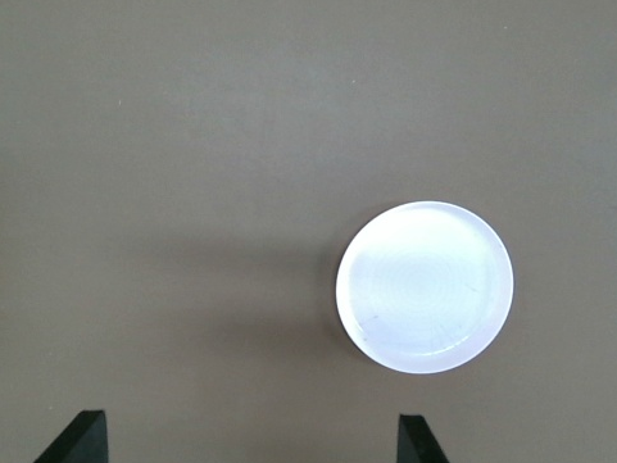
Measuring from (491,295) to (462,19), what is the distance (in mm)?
283

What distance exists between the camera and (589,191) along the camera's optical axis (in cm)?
53.0

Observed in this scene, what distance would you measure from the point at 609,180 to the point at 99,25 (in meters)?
0.55

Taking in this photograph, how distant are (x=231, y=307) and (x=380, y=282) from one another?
0.529 ft

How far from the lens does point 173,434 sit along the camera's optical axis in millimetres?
547

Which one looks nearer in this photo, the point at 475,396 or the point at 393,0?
the point at 393,0

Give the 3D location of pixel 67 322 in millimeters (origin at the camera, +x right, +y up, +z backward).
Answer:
(-264, -100, -528)

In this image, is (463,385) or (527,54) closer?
(527,54)

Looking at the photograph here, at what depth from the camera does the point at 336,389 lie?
0.55 metres

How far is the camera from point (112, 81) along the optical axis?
0.50 metres

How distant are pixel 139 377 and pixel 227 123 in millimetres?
294

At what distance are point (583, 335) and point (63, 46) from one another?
62.8 cm

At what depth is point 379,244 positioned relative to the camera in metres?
0.52

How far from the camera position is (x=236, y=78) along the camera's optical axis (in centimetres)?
50.4

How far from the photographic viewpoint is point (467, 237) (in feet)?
1.71

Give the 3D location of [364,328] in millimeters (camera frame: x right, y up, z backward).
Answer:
(60, -104, -529)

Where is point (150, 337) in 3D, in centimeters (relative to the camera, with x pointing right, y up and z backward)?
(-17.3, -11.7, -53.3)

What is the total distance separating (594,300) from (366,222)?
0.866 ft

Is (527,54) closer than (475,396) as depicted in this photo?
Yes

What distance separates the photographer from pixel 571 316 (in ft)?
1.79

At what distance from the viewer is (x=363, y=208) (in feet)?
1.72
